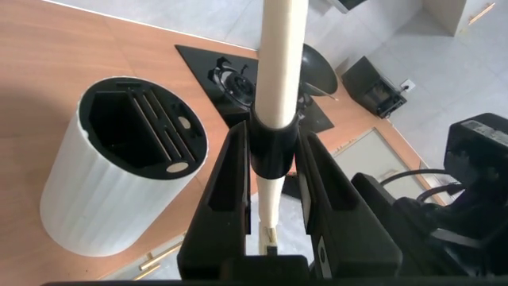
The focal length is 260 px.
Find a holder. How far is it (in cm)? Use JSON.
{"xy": [119, 230], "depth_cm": 26.3}
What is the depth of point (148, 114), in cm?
25.5
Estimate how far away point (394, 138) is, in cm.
163.3
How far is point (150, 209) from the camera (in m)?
0.240
